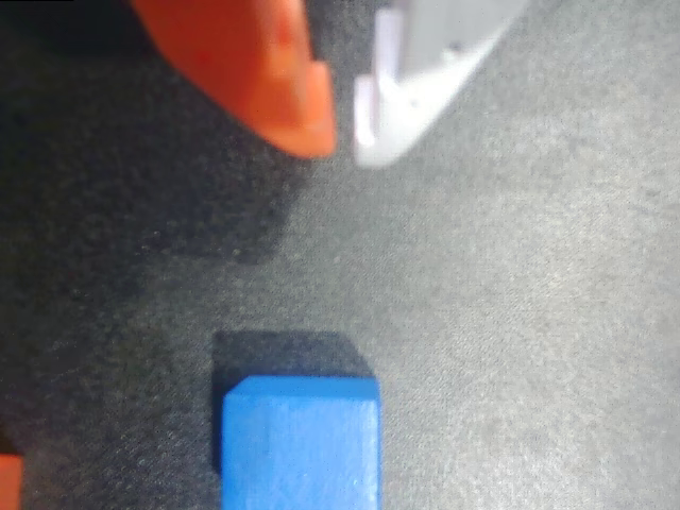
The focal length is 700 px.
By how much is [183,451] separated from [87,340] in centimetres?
3.5

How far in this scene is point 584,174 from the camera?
16.4 cm

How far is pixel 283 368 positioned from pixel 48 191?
0.229 ft

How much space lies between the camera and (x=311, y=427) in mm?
145

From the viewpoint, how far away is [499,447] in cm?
16.2

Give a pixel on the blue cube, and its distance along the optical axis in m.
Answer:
(303, 440), 0.145 m

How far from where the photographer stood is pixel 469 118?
16.4 cm

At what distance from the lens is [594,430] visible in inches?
6.35

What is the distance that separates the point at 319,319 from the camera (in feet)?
0.535

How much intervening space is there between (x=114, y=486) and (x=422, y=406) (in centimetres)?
7.6

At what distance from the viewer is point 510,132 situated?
16.4 cm

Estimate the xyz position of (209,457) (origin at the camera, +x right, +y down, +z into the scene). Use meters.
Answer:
(-0.037, 0.049, 0.163)

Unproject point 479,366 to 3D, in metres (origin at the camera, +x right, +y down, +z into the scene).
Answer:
(0.027, 0.027, 0.163)

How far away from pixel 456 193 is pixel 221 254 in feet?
0.186

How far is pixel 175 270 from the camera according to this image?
6.40 inches
